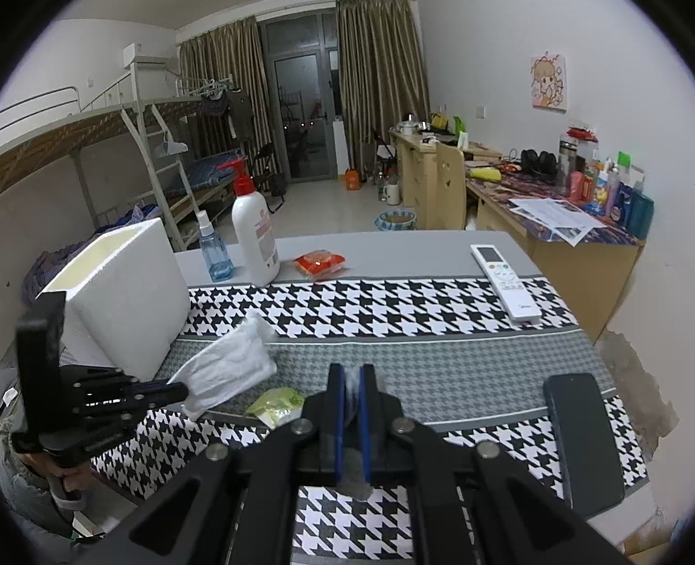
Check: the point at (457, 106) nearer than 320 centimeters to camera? yes
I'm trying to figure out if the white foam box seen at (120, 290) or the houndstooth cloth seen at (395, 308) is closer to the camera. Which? the white foam box
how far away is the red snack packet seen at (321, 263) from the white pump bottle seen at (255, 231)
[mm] about 111 millimeters
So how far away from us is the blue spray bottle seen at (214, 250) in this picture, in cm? about 43.9 centimeters
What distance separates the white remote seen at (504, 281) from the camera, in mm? about 358 millimeters
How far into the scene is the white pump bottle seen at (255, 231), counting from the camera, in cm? about 38.7 centimeters
